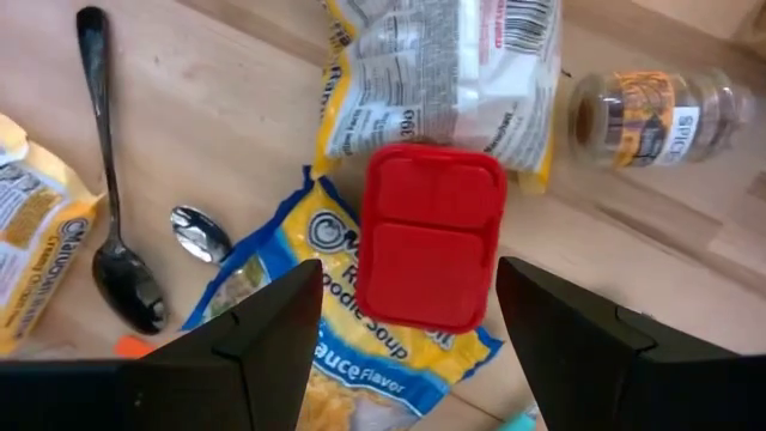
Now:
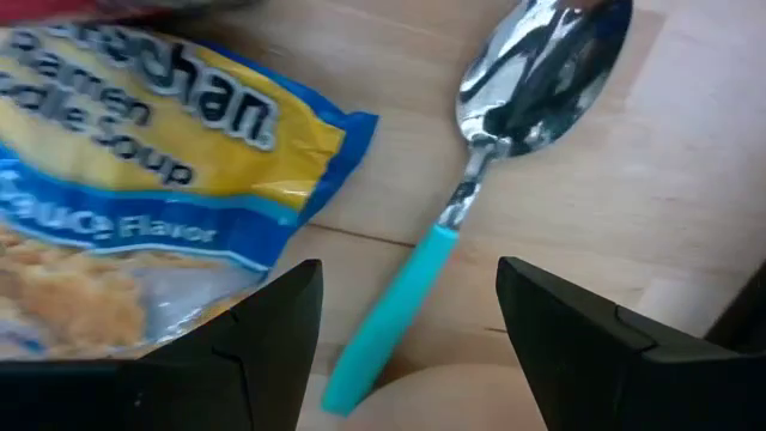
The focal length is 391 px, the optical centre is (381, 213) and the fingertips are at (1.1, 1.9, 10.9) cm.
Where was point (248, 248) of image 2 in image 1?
[416, 401]
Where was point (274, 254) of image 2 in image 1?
[428, 408]
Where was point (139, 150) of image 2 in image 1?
[387, 336]
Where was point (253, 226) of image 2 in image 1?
[423, 389]
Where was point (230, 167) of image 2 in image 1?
[426, 355]
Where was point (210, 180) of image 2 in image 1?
[413, 359]
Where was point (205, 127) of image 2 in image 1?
[423, 333]
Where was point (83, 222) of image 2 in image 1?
[344, 366]
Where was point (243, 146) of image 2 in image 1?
[437, 346]
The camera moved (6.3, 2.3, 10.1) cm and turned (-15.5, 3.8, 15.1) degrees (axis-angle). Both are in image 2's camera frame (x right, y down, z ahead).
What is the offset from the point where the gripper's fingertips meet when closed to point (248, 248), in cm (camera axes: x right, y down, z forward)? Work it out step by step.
In image 1: (416, 401)
Lens distortion: small
With the camera's turn undone = (416, 401) rotated by (15.5, -3.8, -15.1) degrees = (419, 273)
Disparity in x = 419 − 248 = 171 px
Pixels from centre = 419 − 381 = 38 px
Depth = (focal length × move right − pixels from centre × move ahead) / disparity = (391 × 6.3 − 38 × 10.1) / 171 = (2463.3 − 383.8) / 171 = 2079.5 / 171 = 12.2 cm
Right of the camera = (x − centre x) × depth / focal length = (248 − 381) × 12.2 / 391 = -4.1 cm
Down from the camera = (y − centre y) × depth / focal length = (248 − 213) × 12.2 / 391 = 1.1 cm
Offset = (right, down, depth) − fingertips = (-4.1, 1.1, 12.2) − (1.1, 1.9, 10.9) = (-5.2, -0.8, 1.3) cm
Between the fingers? no
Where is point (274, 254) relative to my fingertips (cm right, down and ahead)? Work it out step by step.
In image 1: (428, 408)
Lens distortion: small
With the camera's turn undone = (428, 408) rotated by (15.5, -3.8, -15.1) degrees = (431, 276)
Disparity in x = 431 − 274 = 157 px
Pixels from centre = 431 − 381 = 50 px
Depth = (focal length × move right − pixels from centre × move ahead) / disparity = (391 × 6.3 − 50 × 10.1) / 157 = (2463.3 − 505) / 157 = 1958.3 / 157 = 12.5 cm
Right of the camera = (x − centre x) × depth / focal length = (274 − 381) × 12.5 / 391 = -3.4 cm
Down from the camera = (y − centre y) × depth / focal length = (254 − 213) × 12.5 / 391 = 1.3 cm
Offset = (right, down, depth) − fingertips = (-3.4, 1.3, 12.5) − (1.1, 1.9, 10.9) = (-4.5, -0.6, 1.6) cm
Between the fingers? no
